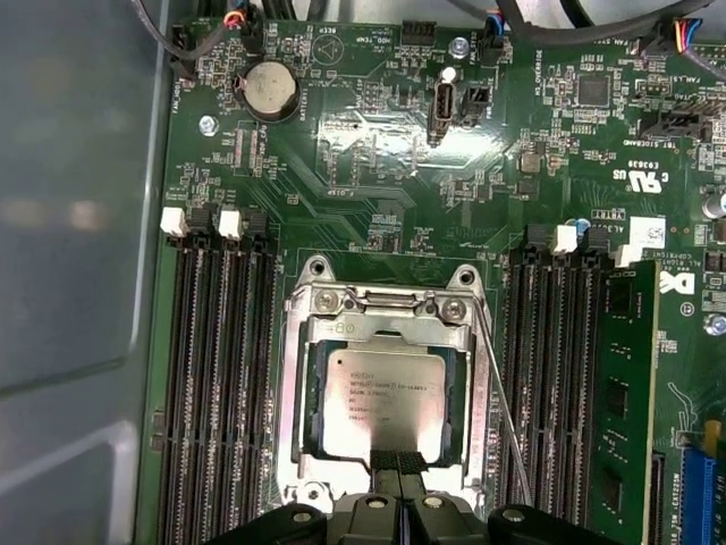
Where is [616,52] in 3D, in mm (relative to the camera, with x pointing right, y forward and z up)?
(97, 169, 86)

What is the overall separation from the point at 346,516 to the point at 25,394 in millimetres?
88

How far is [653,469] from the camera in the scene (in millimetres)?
154

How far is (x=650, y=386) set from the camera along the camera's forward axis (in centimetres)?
13.2

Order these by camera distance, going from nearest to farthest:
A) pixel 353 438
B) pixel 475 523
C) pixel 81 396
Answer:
pixel 475 523 → pixel 81 396 → pixel 353 438

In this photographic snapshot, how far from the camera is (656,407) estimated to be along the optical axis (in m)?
0.164

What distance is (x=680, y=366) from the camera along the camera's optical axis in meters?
0.164

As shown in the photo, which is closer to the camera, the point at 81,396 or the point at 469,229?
the point at 81,396

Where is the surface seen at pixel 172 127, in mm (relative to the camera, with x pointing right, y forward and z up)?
(-74, 174, 59)

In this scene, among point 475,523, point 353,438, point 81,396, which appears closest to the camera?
point 475,523

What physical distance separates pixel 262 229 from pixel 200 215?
23mm

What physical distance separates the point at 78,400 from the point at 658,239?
20.6 cm

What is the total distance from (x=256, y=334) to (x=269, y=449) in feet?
0.142

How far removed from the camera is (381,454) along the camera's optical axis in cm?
14.8

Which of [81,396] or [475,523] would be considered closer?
[475,523]

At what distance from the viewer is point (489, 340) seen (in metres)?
0.165

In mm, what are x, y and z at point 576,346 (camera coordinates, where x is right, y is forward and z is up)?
(78, 162, -25)

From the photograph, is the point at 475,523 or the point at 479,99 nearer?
the point at 475,523

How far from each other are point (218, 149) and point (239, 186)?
0.68 inches

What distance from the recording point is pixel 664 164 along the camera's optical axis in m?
0.167

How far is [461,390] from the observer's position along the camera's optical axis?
16.3 centimetres

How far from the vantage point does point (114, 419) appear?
0.155 meters

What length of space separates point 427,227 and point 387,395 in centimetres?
6.3
